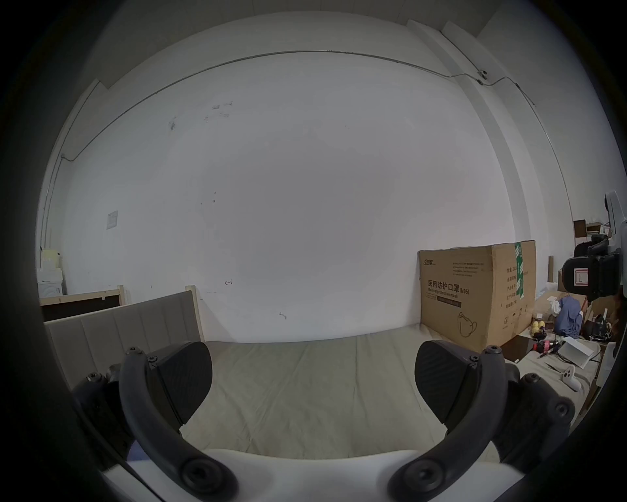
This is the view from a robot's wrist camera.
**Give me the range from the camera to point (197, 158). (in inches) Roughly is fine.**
43

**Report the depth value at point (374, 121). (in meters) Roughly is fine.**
1.16

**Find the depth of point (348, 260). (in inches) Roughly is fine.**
44

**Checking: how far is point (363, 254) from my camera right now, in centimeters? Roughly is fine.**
111

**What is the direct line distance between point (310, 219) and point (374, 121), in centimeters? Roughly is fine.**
96

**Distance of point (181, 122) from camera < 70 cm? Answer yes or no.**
no

